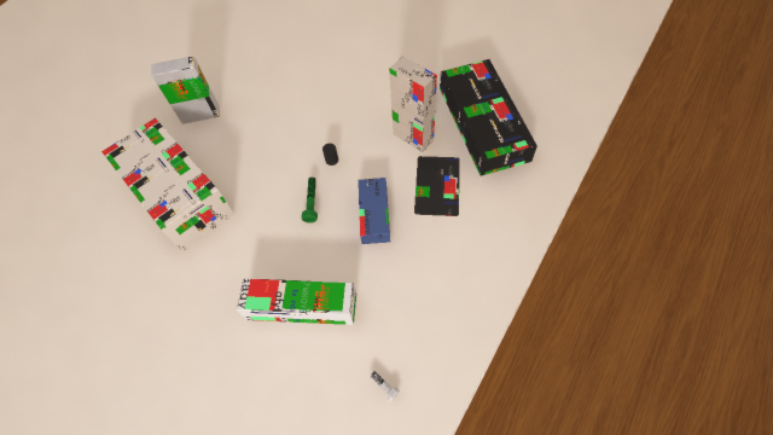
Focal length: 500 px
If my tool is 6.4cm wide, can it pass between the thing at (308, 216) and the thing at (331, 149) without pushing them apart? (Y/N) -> N
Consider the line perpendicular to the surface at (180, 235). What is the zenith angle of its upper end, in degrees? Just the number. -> 90
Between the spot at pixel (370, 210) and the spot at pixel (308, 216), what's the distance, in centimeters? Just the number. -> 7.4
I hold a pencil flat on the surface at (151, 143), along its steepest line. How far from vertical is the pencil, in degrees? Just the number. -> 90
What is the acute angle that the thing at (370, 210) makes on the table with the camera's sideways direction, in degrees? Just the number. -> 87
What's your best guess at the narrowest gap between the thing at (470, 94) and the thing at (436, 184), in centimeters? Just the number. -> 1.5
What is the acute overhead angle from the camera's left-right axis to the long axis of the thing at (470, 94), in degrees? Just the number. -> 74
